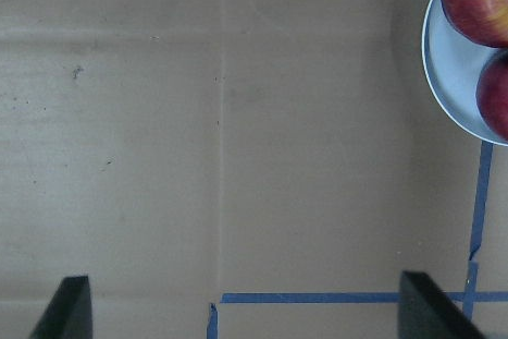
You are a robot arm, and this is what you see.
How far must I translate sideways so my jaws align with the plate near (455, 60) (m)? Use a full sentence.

Seen from the wrist camera, the plate near (455, 60) is offset from the fingertips by 0.19 meters right.

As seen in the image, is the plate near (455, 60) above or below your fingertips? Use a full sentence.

The plate near (455, 60) appears above the fingertips in the image.

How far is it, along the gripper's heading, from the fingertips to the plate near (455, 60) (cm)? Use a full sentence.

Only counting the approach direction, the plate near (455, 60) is forward of the fingertip plane by 26 centimeters.

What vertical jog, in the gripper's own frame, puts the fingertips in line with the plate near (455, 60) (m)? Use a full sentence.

The gripper's vertical error to the plate near (455, 60), expressed in its own frame, is 0.07 meters up.

